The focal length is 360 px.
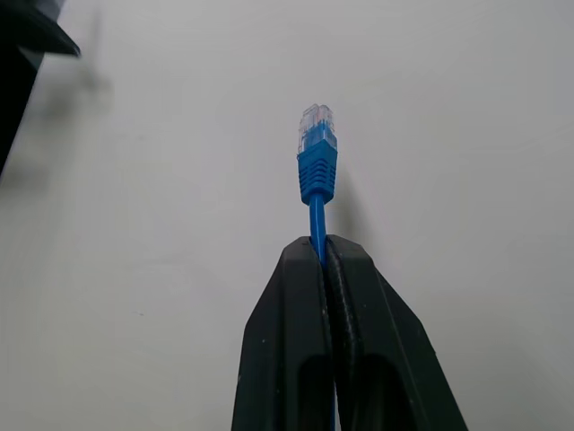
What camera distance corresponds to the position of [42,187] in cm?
20.2

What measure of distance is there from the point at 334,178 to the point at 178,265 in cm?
8.5

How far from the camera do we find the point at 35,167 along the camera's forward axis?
0.212 meters

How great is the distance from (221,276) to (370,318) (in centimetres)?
9.9

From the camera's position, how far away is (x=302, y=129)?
126 mm

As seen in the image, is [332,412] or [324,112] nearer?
[332,412]

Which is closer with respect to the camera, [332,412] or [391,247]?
[332,412]

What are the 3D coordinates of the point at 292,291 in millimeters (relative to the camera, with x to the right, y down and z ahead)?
(2, 15, 68)

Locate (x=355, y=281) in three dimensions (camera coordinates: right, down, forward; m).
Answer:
(0.014, 0.013, 0.070)

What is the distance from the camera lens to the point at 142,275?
0.158 meters

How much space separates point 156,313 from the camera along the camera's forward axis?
147 millimetres

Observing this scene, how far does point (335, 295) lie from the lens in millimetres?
71

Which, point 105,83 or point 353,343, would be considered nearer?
point 353,343

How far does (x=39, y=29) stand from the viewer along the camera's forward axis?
0.209 metres

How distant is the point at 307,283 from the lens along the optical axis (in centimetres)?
7.0

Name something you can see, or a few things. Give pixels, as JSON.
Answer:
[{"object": "blue cable", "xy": [316, 175]}]

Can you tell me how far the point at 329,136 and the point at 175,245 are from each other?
90 mm
